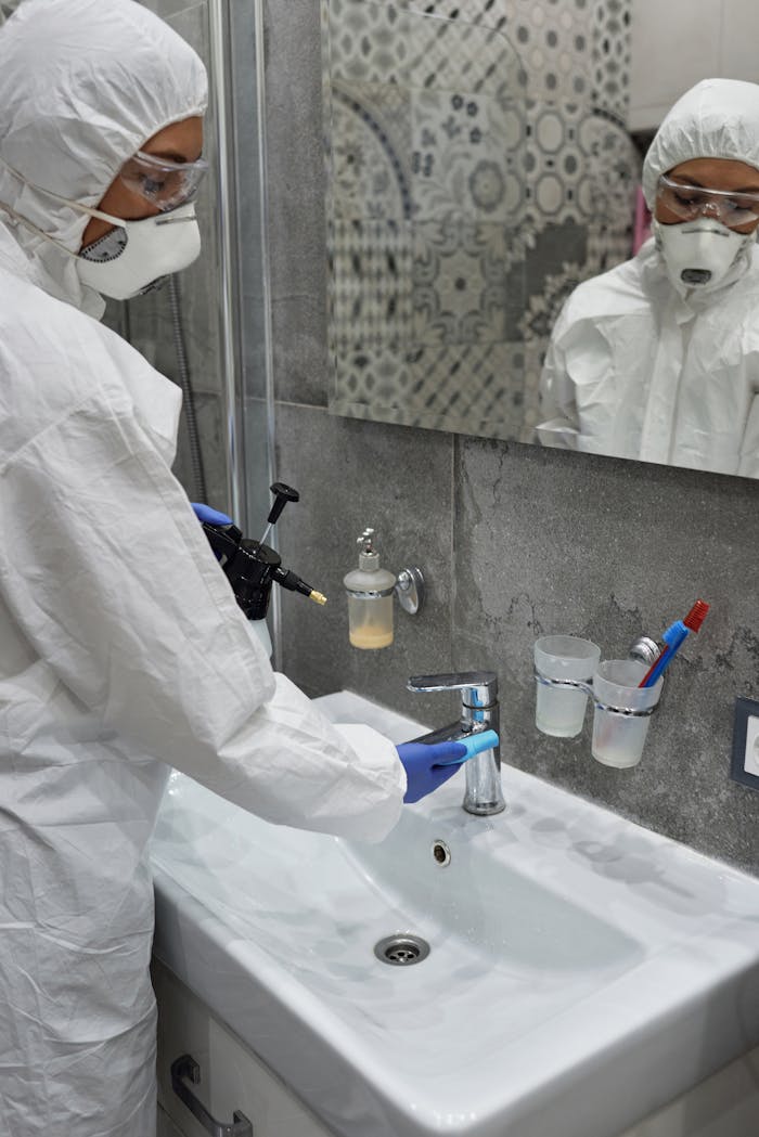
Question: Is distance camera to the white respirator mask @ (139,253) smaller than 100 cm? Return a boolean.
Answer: false

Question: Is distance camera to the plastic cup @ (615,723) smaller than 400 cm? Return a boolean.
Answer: true

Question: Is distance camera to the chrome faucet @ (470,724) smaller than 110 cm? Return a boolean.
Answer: false

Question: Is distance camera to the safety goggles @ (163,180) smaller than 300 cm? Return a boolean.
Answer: true

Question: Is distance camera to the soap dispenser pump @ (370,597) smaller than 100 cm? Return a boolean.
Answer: false

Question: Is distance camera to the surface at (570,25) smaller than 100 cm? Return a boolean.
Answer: false

